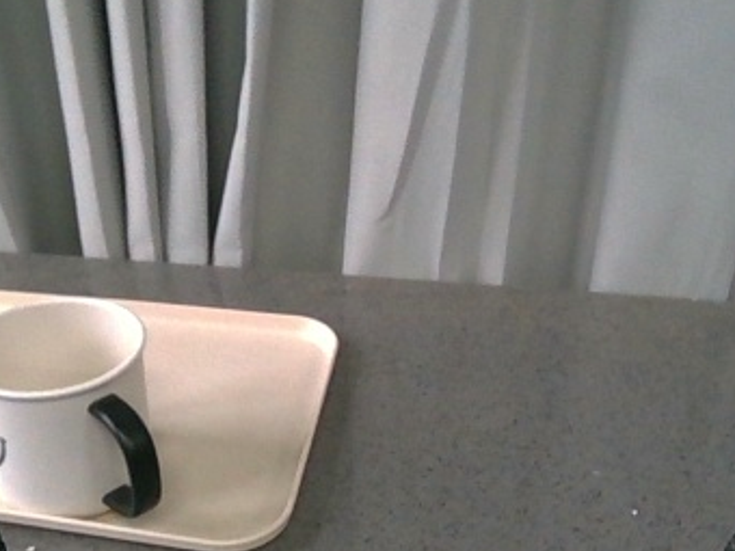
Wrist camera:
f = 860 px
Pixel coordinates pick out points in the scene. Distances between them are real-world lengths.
measured distance the point at (x=126, y=137) to the point at (x=714, y=150) ... 0.41 meters
the point at (x=478, y=420) distance from the point at (x=589, y=173) ... 0.22 meters
front-most of the point at (x=27, y=72), the point at (x=478, y=420) ... The point at (x=478, y=420)
